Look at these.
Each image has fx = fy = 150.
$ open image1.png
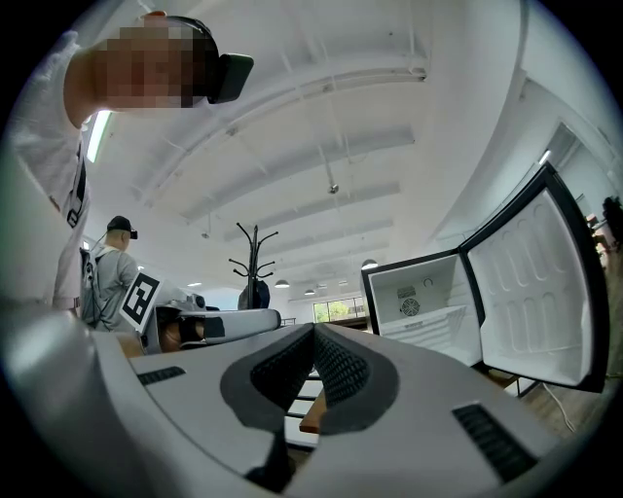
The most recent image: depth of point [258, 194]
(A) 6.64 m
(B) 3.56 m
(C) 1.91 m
(B)
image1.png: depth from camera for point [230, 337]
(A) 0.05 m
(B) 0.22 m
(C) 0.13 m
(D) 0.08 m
(C)
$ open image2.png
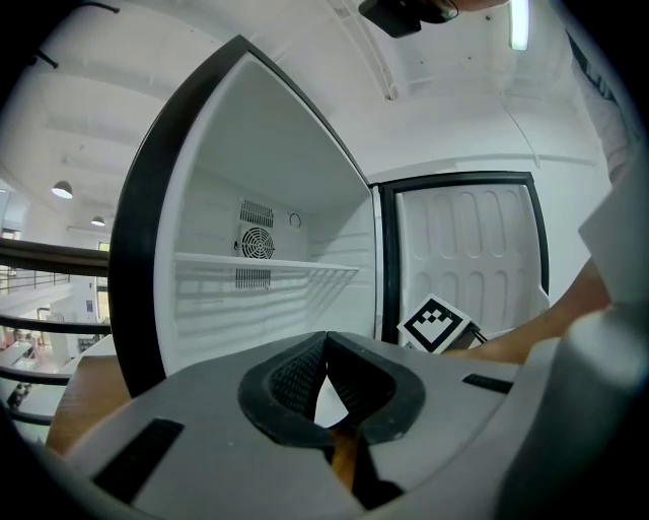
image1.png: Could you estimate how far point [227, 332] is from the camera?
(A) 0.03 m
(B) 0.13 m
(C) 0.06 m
(B)
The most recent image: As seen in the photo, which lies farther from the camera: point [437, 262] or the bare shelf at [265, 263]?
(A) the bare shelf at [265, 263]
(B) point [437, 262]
(B)
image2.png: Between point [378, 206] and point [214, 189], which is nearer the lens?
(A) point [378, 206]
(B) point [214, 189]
(B)
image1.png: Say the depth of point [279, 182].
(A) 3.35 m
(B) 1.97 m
(A)
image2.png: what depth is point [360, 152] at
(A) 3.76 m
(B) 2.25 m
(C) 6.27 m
(B)
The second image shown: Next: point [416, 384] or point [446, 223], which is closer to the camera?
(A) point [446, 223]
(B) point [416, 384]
(B)
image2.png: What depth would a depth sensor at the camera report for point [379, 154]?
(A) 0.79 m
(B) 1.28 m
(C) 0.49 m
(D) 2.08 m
(D)
